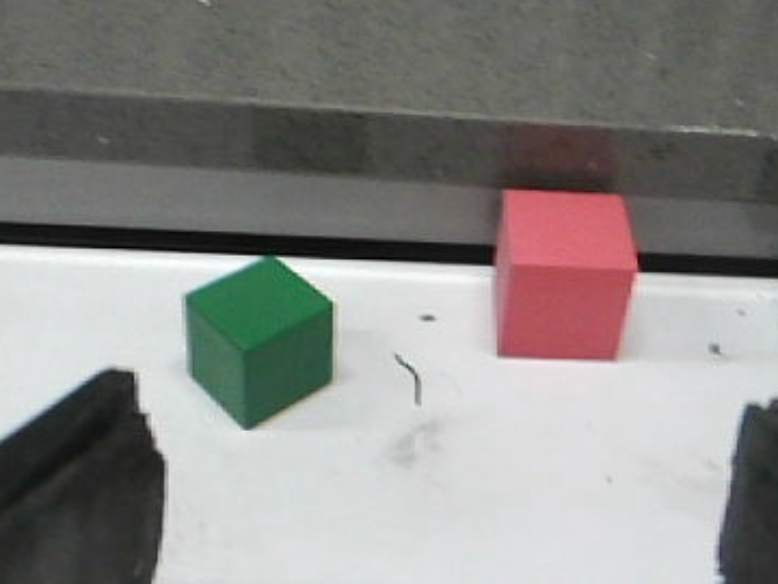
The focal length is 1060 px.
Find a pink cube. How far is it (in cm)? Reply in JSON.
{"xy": [565, 247], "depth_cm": 49.1}
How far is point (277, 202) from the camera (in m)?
0.547
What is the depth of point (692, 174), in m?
0.536
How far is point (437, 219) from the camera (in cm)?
55.5
